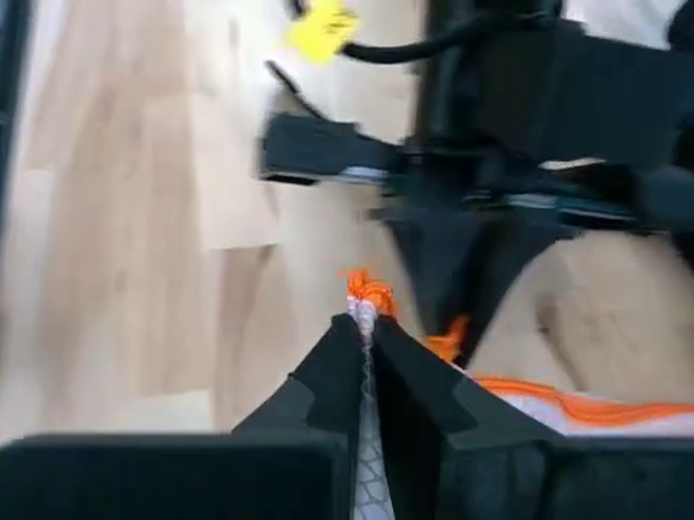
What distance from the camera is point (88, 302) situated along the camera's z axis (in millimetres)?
219

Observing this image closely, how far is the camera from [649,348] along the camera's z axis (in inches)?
10.71

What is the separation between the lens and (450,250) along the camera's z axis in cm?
19.4

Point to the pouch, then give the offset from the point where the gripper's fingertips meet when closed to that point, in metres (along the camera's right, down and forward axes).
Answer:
(616,415), offset (0.132, 0.060, 0.133)

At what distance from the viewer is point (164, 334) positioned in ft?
0.721

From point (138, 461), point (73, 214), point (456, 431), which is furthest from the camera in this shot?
point (73, 214)

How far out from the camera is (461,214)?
0.190m

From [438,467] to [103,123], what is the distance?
0.284 meters

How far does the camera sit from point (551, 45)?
13.4 cm

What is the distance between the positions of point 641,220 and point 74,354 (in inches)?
10.09

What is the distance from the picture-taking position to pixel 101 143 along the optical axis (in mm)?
263

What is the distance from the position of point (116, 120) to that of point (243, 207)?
0.097m

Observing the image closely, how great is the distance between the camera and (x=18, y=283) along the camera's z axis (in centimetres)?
21.6

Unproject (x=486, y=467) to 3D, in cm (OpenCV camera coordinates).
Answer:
(1.4, 2.1, 4.8)

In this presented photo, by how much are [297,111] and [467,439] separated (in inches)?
11.01

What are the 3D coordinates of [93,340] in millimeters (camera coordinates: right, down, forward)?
(-119, 38, 211)

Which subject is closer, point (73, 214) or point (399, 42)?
point (73, 214)

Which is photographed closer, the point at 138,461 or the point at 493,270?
the point at 138,461
